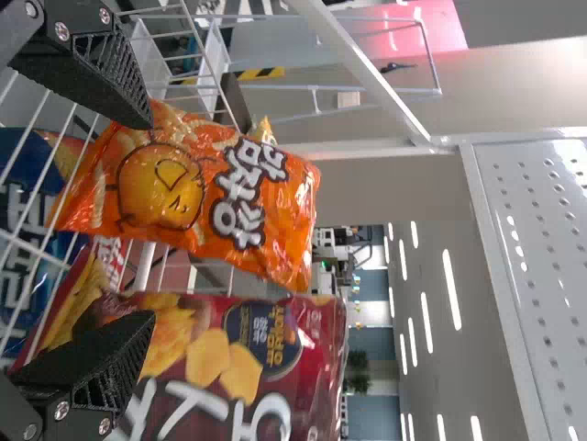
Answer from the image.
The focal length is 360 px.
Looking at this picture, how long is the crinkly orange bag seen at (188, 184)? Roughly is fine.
close to 22 centimeters

